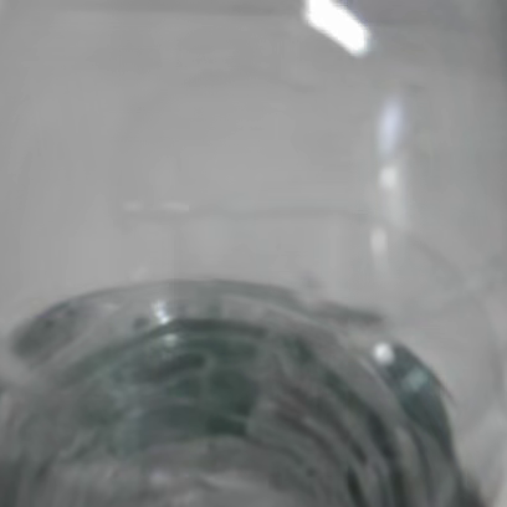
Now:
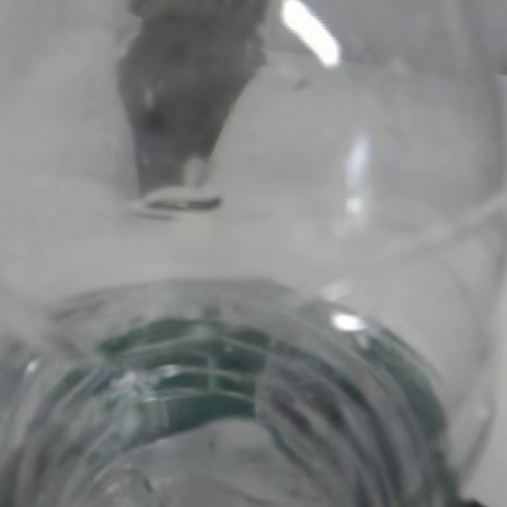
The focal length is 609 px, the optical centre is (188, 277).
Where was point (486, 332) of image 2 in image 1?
[410, 267]
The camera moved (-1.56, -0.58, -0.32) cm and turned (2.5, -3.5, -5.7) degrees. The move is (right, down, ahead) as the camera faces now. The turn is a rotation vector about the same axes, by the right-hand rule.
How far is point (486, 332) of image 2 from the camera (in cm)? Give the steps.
Match in image 1: (410, 267)
Lens distortion: small
Corrected for the turn = (410, 267) rotated by (-2.5, 3.5, 5.7) degrees = (452, 318)
Parallax in x = 452 - 486 = -34 px
Pixels from centre = 452 - 188 = 264 px
Depth = (focal length * move right - pixels from centre * move ahead) / parallax = (609 * (-1.56) - 264 * (-0.32)) / (-34) = (-950.04 - (-84.48)) / (-34) = -865.56 / (-34) = 25.5 cm
